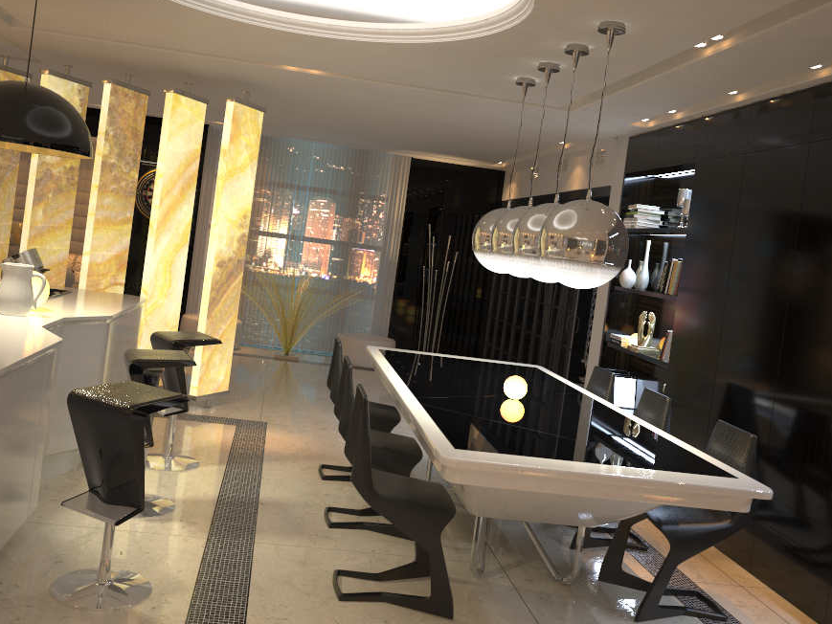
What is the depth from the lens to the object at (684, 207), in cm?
620.5
